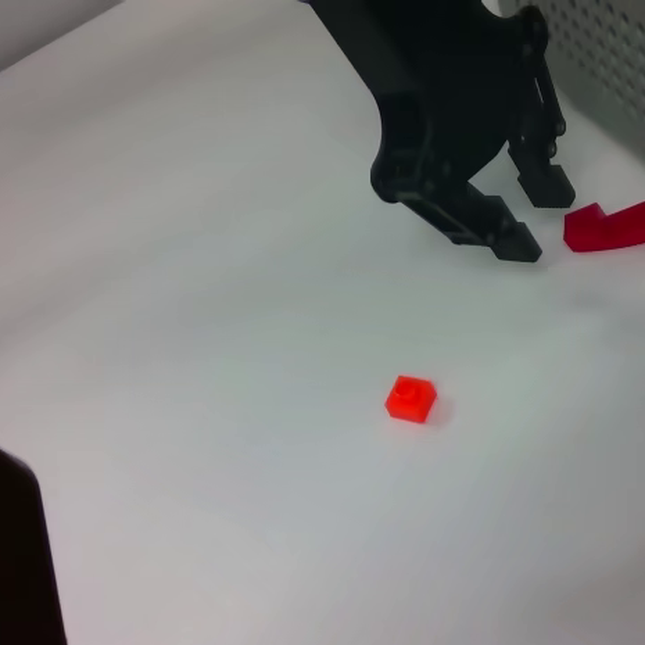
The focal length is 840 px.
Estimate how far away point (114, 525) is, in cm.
37.1
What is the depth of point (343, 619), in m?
0.307
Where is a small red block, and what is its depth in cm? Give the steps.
Pixel: (412, 398)
Opposite edges: (390, 395), (432, 403)
Span in the image = sqrt((432 - 390)**2 + (403 - 395)**2) = 43 px
Actual span ~ 1.8 cm
Depth = focal length * actual span / span in the image = 840 * 1.8 / 43 = 35.2 cm
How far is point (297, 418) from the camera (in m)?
0.371
